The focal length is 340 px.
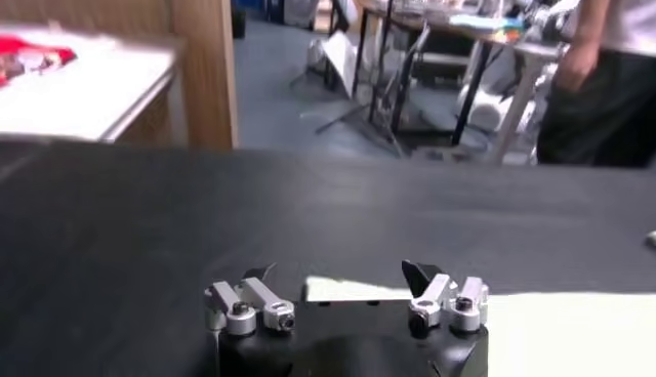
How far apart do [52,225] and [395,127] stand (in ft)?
6.920

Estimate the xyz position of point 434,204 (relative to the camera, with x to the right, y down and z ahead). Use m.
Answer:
(0.112, 0.015, 0.356)

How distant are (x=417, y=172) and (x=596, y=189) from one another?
233mm

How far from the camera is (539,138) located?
1.054 m

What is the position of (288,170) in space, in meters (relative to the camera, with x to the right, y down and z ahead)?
(-0.045, -0.021, 0.377)

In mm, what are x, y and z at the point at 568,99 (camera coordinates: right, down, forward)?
(695, -260, 967)

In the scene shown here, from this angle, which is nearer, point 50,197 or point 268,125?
point 50,197

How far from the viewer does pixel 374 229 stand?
1.025 feet

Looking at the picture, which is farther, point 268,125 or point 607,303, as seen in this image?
point 268,125

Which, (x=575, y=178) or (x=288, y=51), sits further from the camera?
(x=288, y=51)

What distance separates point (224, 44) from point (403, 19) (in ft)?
5.202

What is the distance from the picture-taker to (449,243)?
0.309 metres

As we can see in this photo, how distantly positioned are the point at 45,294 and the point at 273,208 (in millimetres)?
175

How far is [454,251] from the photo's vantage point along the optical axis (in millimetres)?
300

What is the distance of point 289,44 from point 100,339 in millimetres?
4881

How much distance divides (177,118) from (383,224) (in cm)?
79.6

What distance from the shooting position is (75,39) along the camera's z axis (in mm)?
702

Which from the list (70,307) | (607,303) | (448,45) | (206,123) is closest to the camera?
(70,307)

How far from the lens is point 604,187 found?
42.8cm

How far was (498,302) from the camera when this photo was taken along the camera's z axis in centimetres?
25.7

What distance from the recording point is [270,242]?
28.3 cm

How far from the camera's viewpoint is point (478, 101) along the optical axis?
260.0 centimetres

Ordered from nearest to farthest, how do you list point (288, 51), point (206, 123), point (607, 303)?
point (607, 303)
point (206, 123)
point (288, 51)
